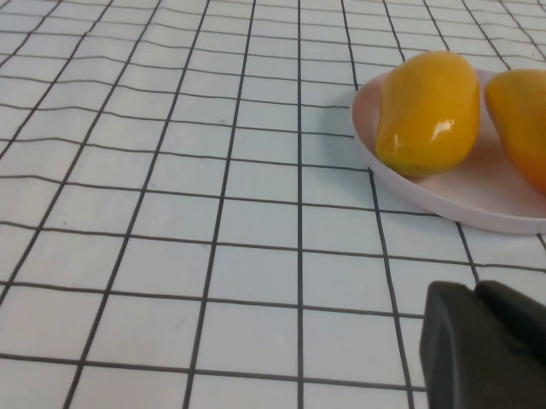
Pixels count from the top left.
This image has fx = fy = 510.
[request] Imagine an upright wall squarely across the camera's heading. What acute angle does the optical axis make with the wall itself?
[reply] 48°
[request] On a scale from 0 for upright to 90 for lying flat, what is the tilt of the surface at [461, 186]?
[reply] 86°
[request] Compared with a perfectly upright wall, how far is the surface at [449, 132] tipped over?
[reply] 36°
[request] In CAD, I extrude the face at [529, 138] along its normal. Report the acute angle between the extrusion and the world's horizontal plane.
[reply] 25°
